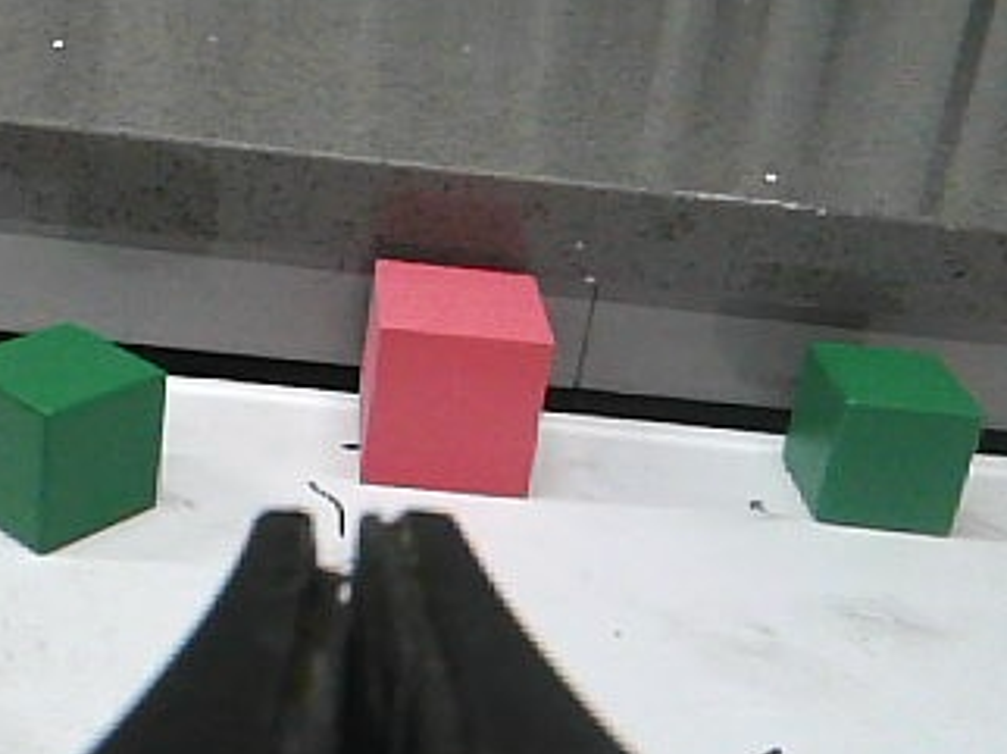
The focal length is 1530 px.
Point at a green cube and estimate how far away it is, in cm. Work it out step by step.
Pixel: (60, 411)
Opposite edges: (57, 326), (57, 545)
Span in pixels = 545 − 326 = 219 px
Real span ≈ 7.0 cm
Depth = focal length × real span / span in pixels = 1530 × 7.0 / 219 = 48.9 cm
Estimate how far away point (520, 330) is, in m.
0.52
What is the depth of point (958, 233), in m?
0.57
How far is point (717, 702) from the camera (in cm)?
44.0
